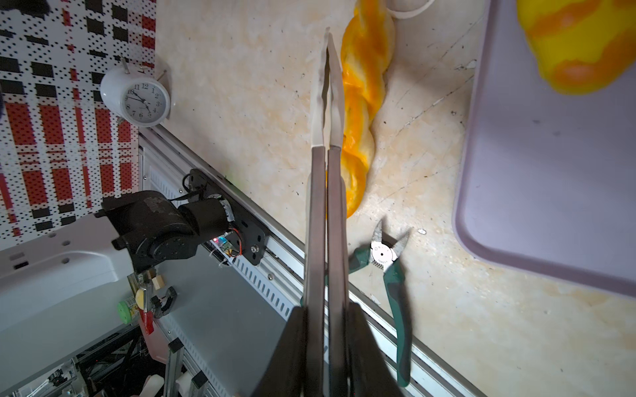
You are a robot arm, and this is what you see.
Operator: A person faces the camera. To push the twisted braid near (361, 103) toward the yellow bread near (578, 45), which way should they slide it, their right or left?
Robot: left
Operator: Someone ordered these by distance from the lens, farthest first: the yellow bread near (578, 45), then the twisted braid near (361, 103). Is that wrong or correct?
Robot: wrong
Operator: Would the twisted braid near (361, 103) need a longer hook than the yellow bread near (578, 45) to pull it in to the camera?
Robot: yes
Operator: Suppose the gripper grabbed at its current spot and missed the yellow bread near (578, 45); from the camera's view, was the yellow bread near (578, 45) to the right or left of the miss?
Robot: right
